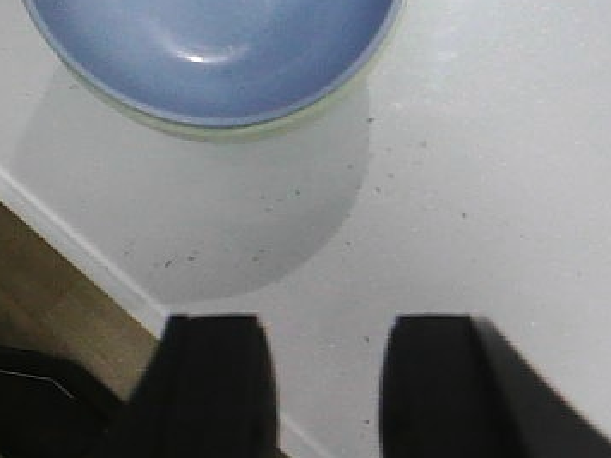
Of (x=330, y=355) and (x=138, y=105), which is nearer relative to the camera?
(x=138, y=105)

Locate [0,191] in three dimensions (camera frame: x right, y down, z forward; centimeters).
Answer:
(-12.2, -1.5, 33.9)

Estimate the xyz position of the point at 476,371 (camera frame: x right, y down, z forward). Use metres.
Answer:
(0.021, 0.017, 0.104)

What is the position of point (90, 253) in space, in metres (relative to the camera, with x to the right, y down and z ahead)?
(-0.084, 0.009, 0.332)

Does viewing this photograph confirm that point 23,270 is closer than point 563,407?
No

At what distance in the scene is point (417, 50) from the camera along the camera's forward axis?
34.9cm

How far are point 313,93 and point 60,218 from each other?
11.9 centimetres

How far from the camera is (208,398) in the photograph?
3.88 inches

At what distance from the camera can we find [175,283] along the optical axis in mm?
328

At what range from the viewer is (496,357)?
0.103 metres

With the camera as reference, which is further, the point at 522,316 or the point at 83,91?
the point at 83,91

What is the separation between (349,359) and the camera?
32.1cm

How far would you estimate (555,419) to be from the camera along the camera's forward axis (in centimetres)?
9.2

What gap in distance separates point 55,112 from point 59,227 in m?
0.048

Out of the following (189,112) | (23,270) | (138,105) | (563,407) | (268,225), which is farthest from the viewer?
(23,270)

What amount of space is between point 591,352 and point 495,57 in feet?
0.404

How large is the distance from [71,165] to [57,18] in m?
0.072

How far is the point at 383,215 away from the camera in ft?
1.092

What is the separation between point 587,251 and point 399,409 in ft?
0.812

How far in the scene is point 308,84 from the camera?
0.308m

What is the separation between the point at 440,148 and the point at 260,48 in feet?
0.271

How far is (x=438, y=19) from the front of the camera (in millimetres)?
352

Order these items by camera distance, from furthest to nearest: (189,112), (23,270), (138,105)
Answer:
(23,270)
(189,112)
(138,105)
